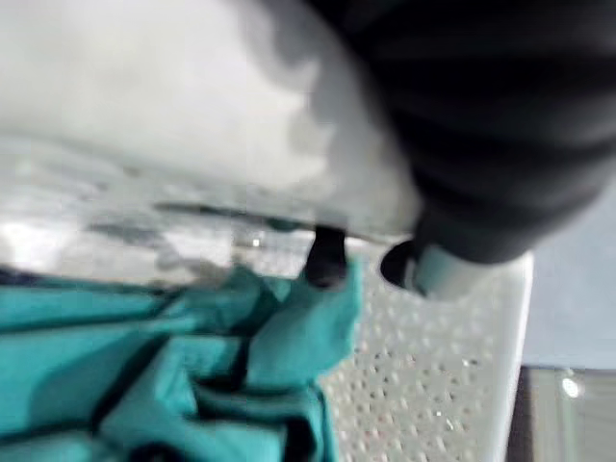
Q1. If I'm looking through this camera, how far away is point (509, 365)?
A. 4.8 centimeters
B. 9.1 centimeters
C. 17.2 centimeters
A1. C

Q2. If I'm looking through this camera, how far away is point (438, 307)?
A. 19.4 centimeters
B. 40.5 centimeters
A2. A

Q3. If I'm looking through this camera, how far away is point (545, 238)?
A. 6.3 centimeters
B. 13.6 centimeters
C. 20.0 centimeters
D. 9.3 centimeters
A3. A

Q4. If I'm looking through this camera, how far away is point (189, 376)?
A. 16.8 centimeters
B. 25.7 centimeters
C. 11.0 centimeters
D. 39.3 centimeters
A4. C

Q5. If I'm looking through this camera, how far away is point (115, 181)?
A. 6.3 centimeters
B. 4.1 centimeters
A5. A

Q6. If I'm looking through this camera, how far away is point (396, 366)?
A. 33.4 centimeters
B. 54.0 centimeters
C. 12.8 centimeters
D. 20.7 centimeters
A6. D

